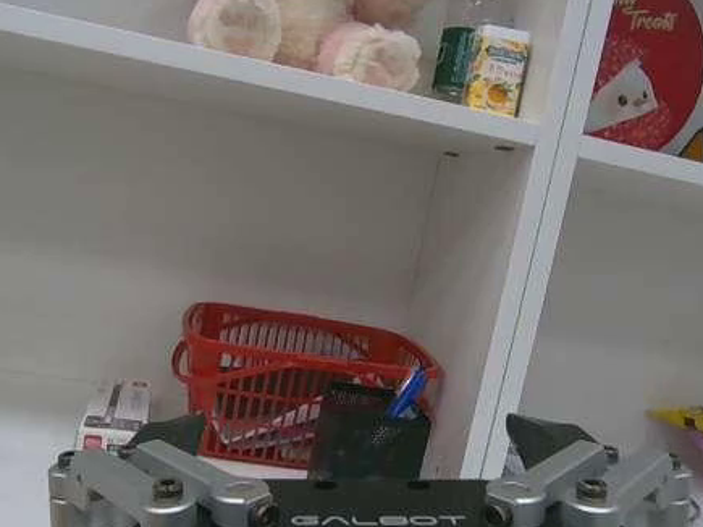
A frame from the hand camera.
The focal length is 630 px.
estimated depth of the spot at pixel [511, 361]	21.0 inches
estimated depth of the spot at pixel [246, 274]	28.4 inches
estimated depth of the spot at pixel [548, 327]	31.7 inches
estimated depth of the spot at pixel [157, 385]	28.2 inches
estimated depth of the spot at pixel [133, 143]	26.7 inches
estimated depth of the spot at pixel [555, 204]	20.6 inches
